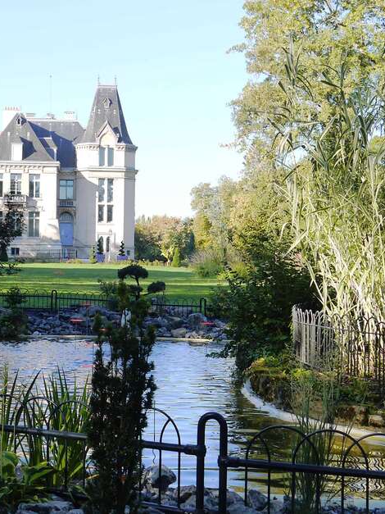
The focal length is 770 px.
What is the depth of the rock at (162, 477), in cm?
584.8
